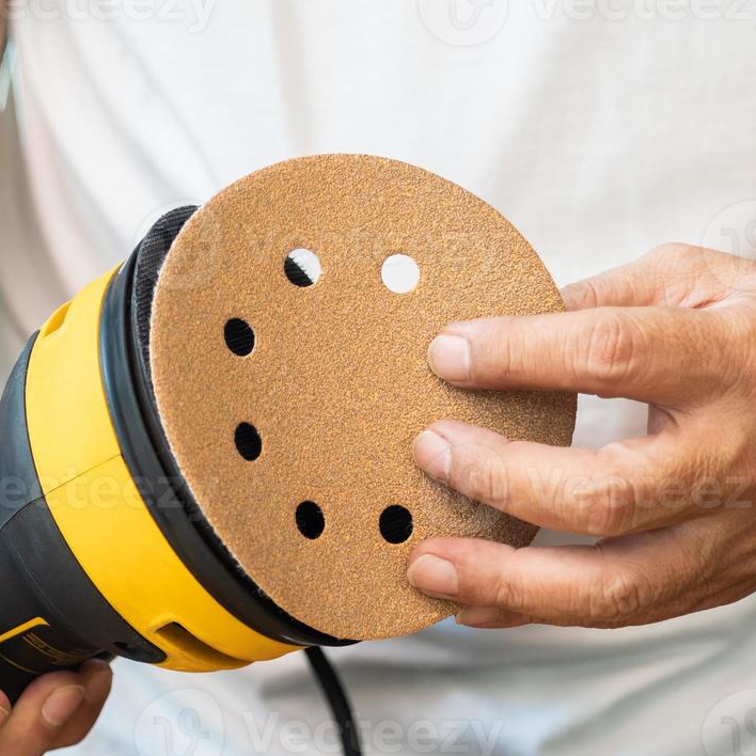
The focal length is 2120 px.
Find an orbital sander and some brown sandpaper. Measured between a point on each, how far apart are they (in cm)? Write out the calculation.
Orbital sander: at (205, 444), depth ≈ 50.7 cm
Brown sandpaper: at (339, 377), depth ≈ 53.9 cm
Gap across the image ≈ 3.8 cm
Depth gap = 53.9 − 50.7 = 3.2 cm
Total distance = √(gap across the image² + depth gap²) = √(3.8² + 3.2²) = 5.0 cm
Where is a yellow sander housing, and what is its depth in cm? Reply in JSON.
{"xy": [46, 528], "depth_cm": 54.3}
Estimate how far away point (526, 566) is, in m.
0.549
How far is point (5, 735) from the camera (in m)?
0.620
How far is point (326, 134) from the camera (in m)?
0.676
